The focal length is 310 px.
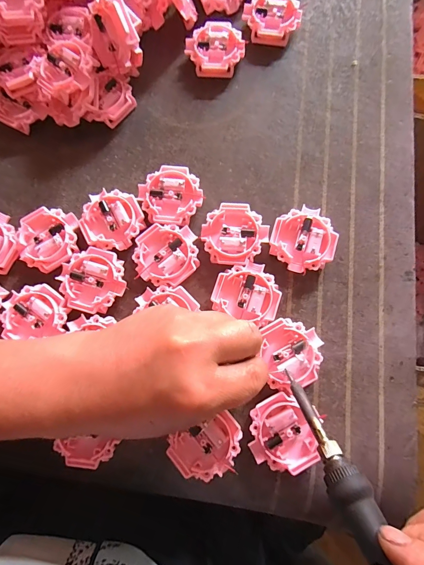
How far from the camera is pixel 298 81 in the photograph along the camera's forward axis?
0.986 feet

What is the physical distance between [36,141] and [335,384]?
349mm

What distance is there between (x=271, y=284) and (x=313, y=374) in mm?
76

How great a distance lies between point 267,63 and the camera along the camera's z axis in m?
0.307

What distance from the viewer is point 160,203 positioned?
26.9 cm

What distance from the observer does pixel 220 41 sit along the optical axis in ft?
0.974

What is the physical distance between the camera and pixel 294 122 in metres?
0.293

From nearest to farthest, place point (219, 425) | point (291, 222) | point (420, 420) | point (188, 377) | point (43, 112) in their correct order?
point (188, 377), point (219, 425), point (291, 222), point (43, 112), point (420, 420)

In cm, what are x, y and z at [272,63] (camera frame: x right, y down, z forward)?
(5.9, -21.6, 30.7)

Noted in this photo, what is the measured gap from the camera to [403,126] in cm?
28.6

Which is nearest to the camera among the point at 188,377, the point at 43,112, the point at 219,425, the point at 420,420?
the point at 188,377

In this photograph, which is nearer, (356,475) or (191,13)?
(356,475)

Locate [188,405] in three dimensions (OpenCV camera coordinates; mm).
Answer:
(-12, 62, 157)

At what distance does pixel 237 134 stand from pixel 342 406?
0.253 metres

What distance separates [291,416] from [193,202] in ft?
0.609

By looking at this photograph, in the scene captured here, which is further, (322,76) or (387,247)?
(322,76)

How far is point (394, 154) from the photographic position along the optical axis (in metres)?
0.282

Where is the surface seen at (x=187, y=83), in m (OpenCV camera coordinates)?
(-0.024, -0.196, 0.305)

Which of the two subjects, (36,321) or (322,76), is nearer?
(36,321)

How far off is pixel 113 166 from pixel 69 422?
0.725 feet

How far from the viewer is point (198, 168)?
0.287 metres

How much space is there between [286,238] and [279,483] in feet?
0.625

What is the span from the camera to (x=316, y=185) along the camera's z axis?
279 millimetres
